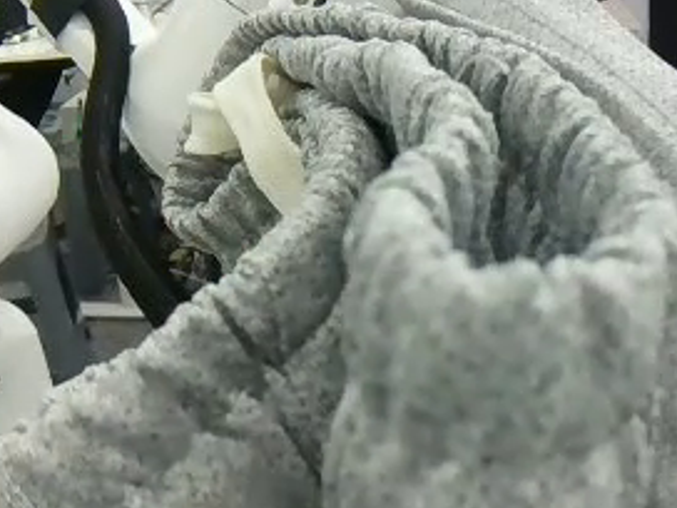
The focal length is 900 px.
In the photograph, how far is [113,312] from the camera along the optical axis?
268.3 centimetres

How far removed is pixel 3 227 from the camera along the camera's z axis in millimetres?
690

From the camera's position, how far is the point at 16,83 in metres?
2.492

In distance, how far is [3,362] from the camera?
27.30 inches
